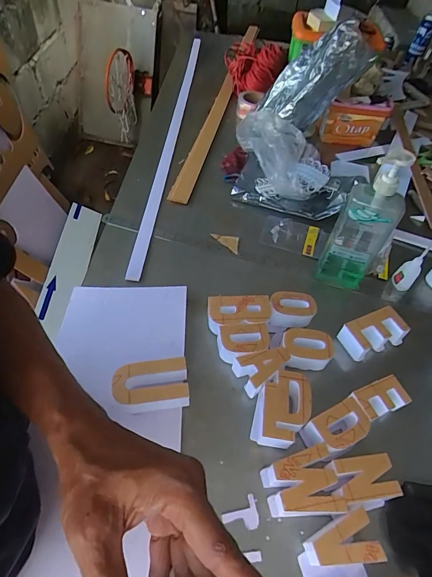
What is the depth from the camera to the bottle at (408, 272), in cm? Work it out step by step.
Opposite edges: (428, 248), (395, 289)
Physical size parallel to the image plane ≈ 10.6 cm
Size in pixels = √((428 − 395)² + (289 − 248)²) = 53 px
Focal length ≈ 360 px
Depth = focal length × physical size ÷ size in pixels = 360 × 10.6 ÷ 53 = 72.0 cm
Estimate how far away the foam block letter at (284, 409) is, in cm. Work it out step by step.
Opposite edges: (281, 369), (281, 449)
Physical size parallel to the image plane ≈ 12.2 cm
Size in pixels = 449 − 369 = 80 px
Depth = focal length × physical size ÷ size in pixels = 360 × 12.2 ÷ 80 = 54.9 cm
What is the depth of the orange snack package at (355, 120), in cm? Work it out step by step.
Opposite edges: (321, 121), (383, 125)
Physical size parallel to the image plane ≈ 18.2 cm
Size in pixels = √((383 − 321)² + (125 − 121)²) = 62 px
Depth = focal length × physical size ÷ size in pixels = 360 × 18.2 ÷ 62 = 105.7 cm
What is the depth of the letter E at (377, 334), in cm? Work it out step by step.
Opposite edges: (343, 347), (404, 321)
Physical size parallel to the image plane ≈ 12.1 cm
Size in pixels = √((404 − 343)² + (347 − 321)²) = 66 px
Depth = focal length × physical size ÷ size in pixels = 360 × 12.1 ÷ 66 = 66.0 cm
